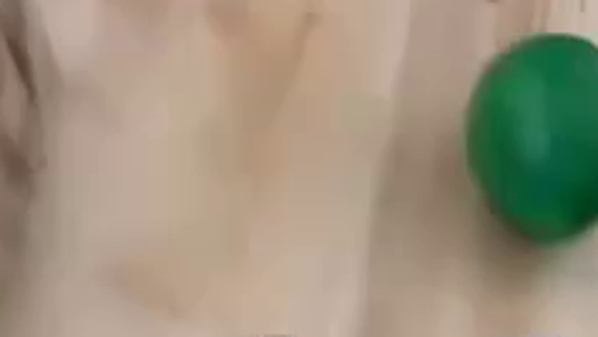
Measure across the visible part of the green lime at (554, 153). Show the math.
Physical size ≈ 7.9 cm
Opposite edges: (554, 36), (554, 240)
Apparent size = 240 - 36 = 204 px
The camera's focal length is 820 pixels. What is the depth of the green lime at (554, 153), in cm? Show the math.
Depth = focal length · physical size / apparent size = 820 · 7.9 / 204 = 31.8 cm
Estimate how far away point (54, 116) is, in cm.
30.4
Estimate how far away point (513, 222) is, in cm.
31.0
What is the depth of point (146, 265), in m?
0.287
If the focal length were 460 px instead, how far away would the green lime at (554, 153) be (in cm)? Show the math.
Depth = focal length · physical size / apparent size = 460 · 7.9 / 204 = 17.8 cm
